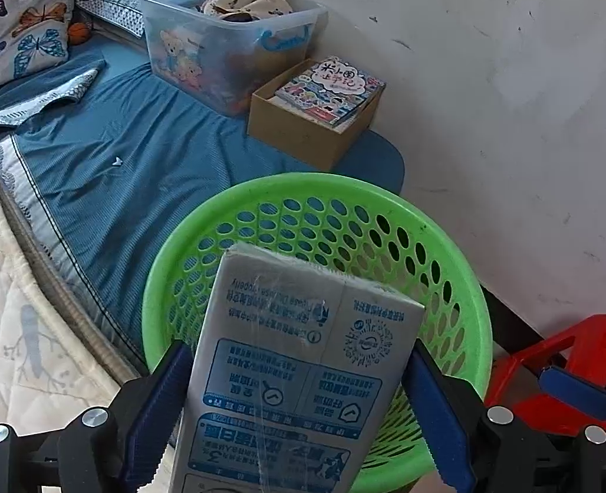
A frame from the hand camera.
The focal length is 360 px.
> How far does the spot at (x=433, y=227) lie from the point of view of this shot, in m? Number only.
0.320
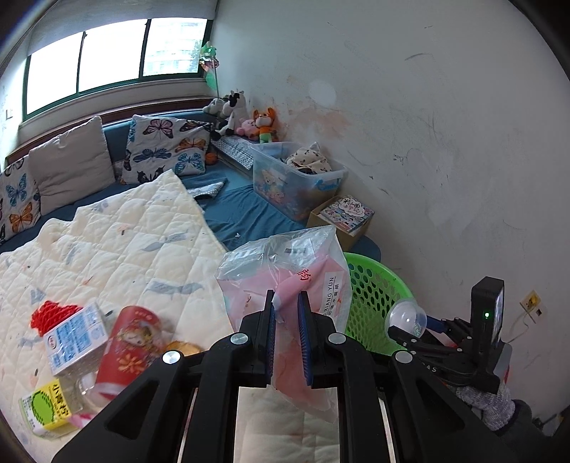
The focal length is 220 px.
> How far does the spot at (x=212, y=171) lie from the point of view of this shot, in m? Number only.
1.290
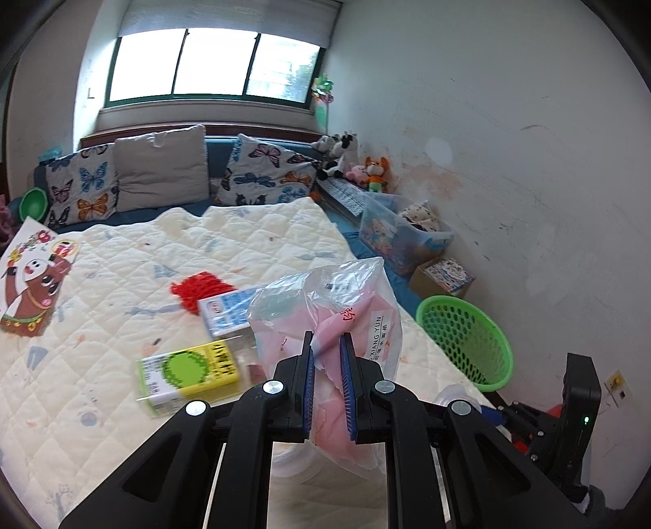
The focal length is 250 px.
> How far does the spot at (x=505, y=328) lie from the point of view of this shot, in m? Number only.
0.901
